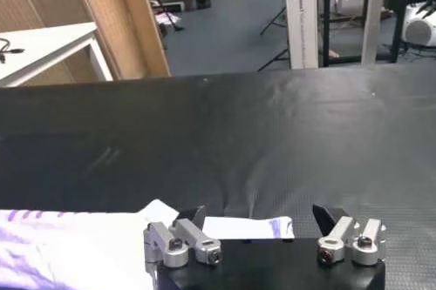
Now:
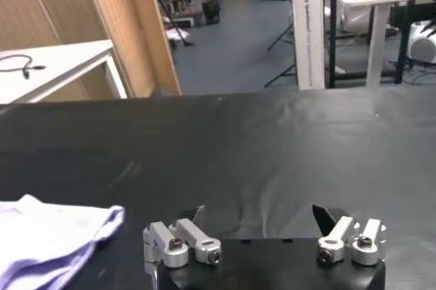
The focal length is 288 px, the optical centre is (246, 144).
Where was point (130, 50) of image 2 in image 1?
[117, 34]
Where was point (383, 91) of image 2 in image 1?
[379, 68]
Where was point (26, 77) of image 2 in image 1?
[2, 61]
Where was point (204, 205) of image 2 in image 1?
[186, 191]
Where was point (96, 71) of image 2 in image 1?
[79, 55]
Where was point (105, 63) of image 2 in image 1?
[88, 46]
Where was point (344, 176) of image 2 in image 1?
[338, 158]
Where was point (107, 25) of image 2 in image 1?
[92, 8]
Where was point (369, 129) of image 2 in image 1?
[364, 108]
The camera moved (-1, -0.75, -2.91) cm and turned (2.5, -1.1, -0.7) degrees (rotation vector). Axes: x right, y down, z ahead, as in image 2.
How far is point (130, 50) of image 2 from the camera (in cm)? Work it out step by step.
Same point in image 1: (117, 34)
Lens distortion: small
Corrected for the turn = (117, 34) rotated by (-2.5, 1.1, 0.7) degrees = (127, 48)
Shift in x = 127 − 130 = -3 px, too small to triangulate
Estimated depth ≈ 213.5 cm
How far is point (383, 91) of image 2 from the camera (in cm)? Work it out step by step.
Same point in image 1: (379, 68)
Lens distortion: small
Corrected for the turn = (379, 68) rotated by (-2.5, 1.1, 0.7) degrees = (385, 82)
Shift in y = 82 − 91 = -9 px, too small to triangulate
Estimated depth ≈ 50.4 cm
